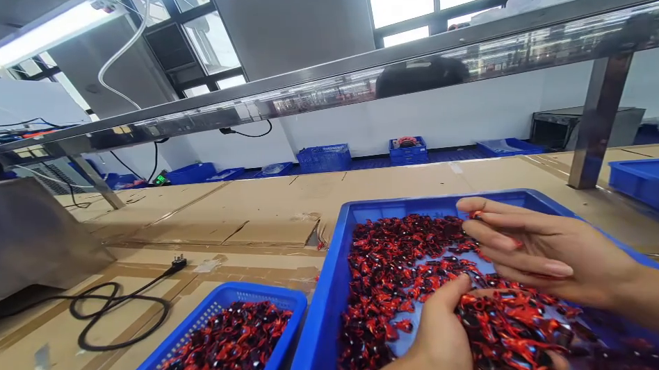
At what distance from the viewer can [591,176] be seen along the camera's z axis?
23.46 inches

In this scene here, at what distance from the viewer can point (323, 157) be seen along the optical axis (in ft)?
9.427

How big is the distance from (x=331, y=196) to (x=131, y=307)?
65.4 centimetres

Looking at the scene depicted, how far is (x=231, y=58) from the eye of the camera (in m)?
2.949

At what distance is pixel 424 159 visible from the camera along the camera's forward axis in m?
2.656

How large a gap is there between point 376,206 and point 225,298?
1.313 feet

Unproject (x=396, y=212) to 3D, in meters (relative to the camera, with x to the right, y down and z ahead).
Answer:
(0.174, 0.091, 0.571)

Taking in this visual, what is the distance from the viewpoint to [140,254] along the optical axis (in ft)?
2.567

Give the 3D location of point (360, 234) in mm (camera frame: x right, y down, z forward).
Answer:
(76, 155, 540)

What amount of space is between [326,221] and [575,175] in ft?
2.466

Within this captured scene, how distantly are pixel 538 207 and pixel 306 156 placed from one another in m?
2.596

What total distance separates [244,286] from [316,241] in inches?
8.90

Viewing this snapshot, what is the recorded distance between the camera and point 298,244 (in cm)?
63.2

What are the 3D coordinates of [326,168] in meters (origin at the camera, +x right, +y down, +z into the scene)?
(-0.032, -0.307, 2.890)

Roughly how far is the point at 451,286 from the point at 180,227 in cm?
100.5

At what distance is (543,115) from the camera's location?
2966 millimetres

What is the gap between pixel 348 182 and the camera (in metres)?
0.989

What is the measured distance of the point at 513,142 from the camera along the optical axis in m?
3.297
